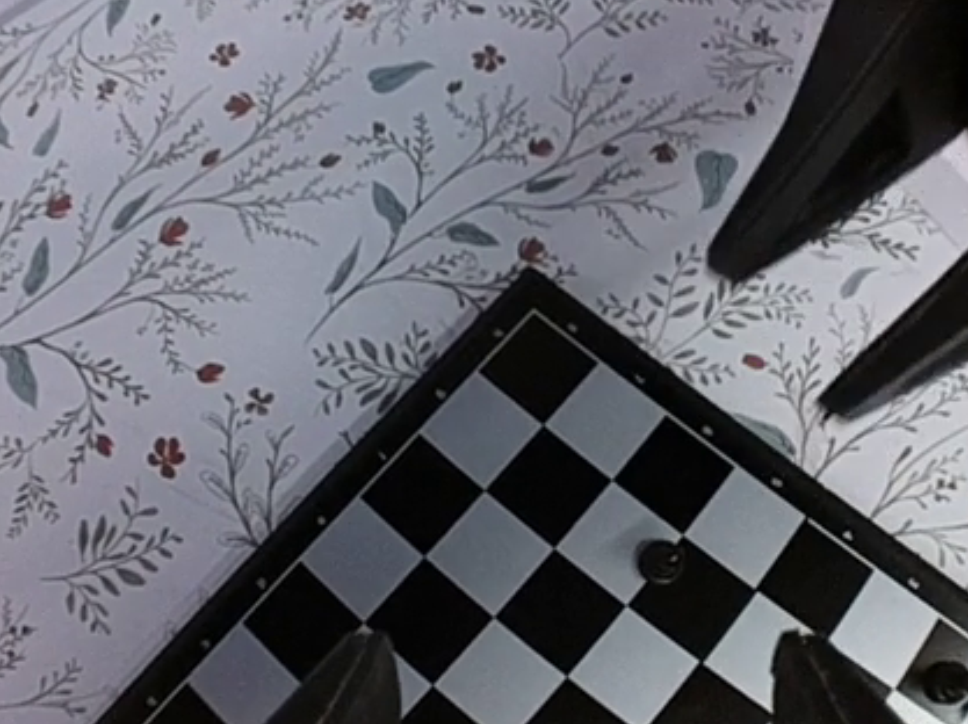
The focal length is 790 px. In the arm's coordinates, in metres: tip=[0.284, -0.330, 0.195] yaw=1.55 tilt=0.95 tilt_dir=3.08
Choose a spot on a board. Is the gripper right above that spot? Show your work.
Board: pixel (586, 699)
Going straight down, the gripper lands at: (557, 674)
Gap right in the picture ≈ 0.010 m
Gap up in the picture ≈ -0.009 m
Picture right, in the arm's axes = (cos(yaw), sin(yaw)) = (cos(1.55), sin(1.55)) = (0.021, 1.000)
Picture up, in the arm's axes = (-sin(yaw), cos(yaw)) = (-1.000, 0.021)
Move = gap right × picture right + gap up × picture up = 0.010 × (0.021, 1.000) + (-0.009) × (-1.000, 0.021) = (0.009, 0.010) m
New position = tip + move = (0.284, -0.330) + (0.009, 0.010) = (0.293, -0.320) m
Length of the move = √(0.009² + 0.010²) = 0.013 m
Lined up (within 0.02 m)? 0.013 < 0.02, so yes
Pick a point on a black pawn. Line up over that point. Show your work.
Black pawn: pixel (948, 683)
Going straight down, the gripper lands at: (557, 674)
Gap right in the picture ≈ 0.137 m
Gap up in the picture ≈ -0.013 m
Picture right, in the arm's axes = (cos(yaw), sin(yaw)) = (cos(1.55), sin(1.55)) = (0.021, 1.000)
Picture up, in the arm's axes = (-sin(yaw), cos(yaw)) = (-1.000, 0.021)
Move = gap right × picture right + gap up × picture up = 0.137 × (0.021, 1.000) + (-0.013) × (-1.000, 0.021) = (0.016, 0.137) m
New position = tip + move = (0.284, -0.330) + (0.016, 0.137) = (0.300, -0.193) m
Length of the move = √(0.016² + 0.137²) = 0.138 m
Lined up before moving (within 0.02 m)? 0.138 ≥ 0.02, so no
